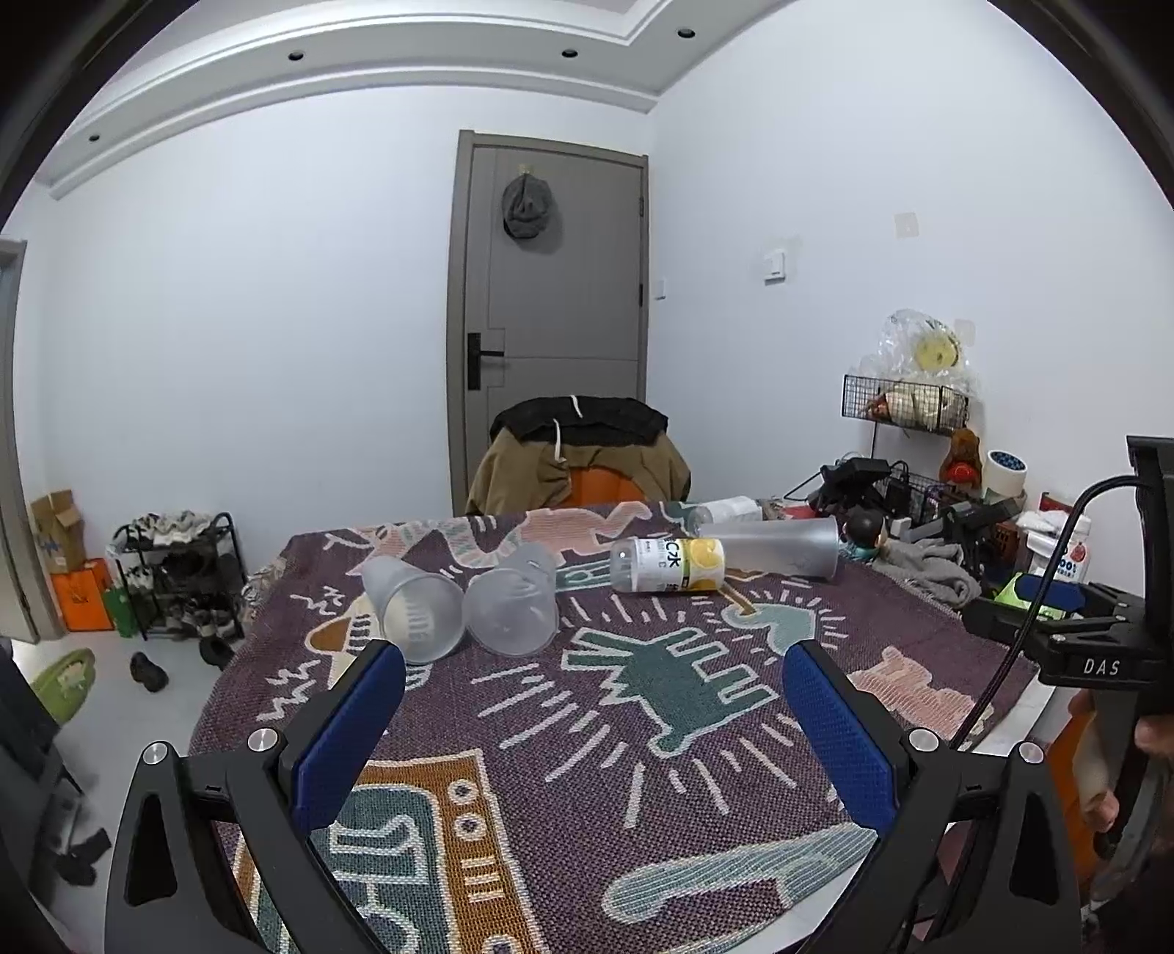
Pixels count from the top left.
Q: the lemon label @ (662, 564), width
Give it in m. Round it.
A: 0.06 m
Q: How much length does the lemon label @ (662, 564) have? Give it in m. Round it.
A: 0.11 m
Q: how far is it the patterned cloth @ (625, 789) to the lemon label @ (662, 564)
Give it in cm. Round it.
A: 28 cm
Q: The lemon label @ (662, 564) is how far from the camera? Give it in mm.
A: 497 mm
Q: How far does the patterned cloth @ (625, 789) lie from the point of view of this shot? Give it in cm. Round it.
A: 26 cm
